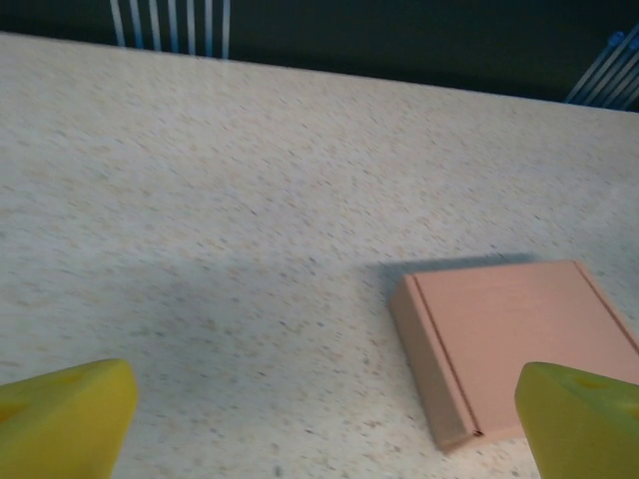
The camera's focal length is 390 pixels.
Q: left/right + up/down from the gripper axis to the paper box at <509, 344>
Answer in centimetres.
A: It's 11.4 centimetres to the right and 9.4 centimetres down.
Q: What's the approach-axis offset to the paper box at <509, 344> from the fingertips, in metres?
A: 0.118 metres ahead.
